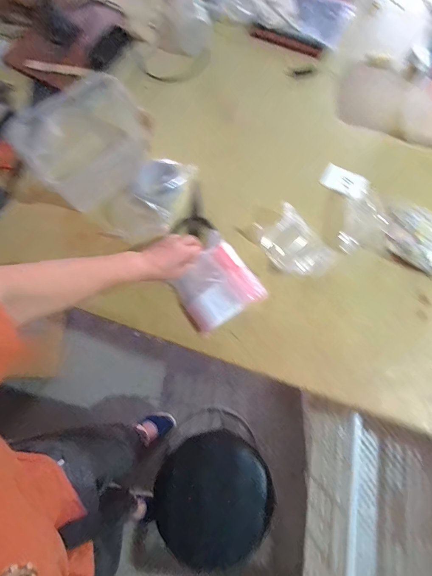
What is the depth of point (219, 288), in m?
0.600
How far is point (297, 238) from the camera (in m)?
0.646
